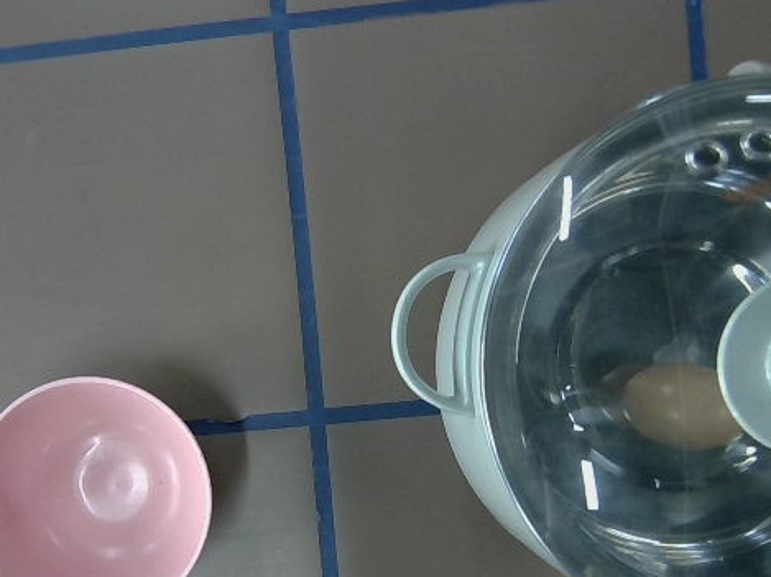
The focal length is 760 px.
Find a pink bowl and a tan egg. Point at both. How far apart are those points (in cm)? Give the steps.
Pink bowl: at (89, 492), depth ≈ 45.9 cm
Tan egg: at (674, 406), depth ≈ 37.2 cm
Gap across the image ≈ 31.5 cm
Depth gap = 45.9 − 37.2 = 8.7 cm
Straight-line distance = √(gap across the image² + depth gap²) = √(31.5² + 8.7²) = 32.7 cm
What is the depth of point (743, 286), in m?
0.379
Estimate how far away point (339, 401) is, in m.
0.459
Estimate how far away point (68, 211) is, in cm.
46.7
